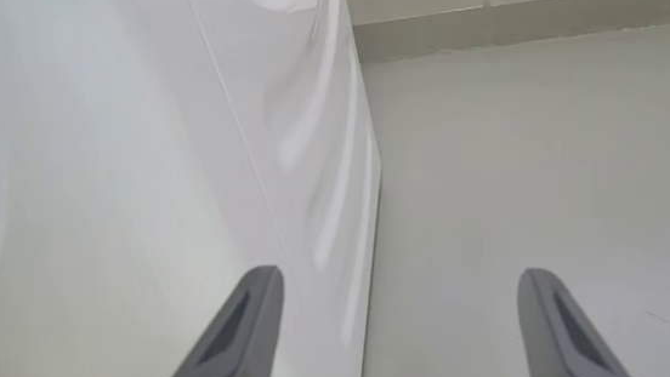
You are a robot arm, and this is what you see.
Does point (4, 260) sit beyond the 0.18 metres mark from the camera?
Yes.
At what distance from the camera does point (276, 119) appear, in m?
0.353
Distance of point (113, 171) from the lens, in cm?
26.1
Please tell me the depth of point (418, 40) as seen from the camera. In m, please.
0.920
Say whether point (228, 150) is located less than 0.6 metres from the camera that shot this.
Yes.
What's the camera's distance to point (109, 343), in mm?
349
